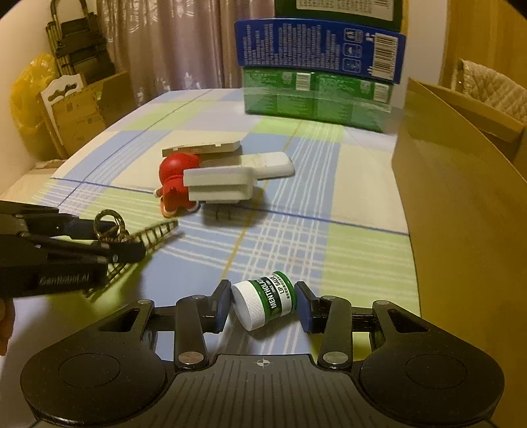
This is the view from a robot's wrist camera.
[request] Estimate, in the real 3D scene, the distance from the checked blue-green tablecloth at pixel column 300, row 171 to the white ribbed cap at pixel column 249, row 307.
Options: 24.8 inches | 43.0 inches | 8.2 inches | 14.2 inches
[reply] 8.2 inches
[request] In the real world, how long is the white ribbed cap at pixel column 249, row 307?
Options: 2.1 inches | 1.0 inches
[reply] 1.0 inches
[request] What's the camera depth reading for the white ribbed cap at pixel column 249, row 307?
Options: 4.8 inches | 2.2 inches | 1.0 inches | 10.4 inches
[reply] 4.8 inches
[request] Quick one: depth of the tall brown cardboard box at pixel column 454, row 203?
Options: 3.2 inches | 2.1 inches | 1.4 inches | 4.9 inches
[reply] 4.9 inches
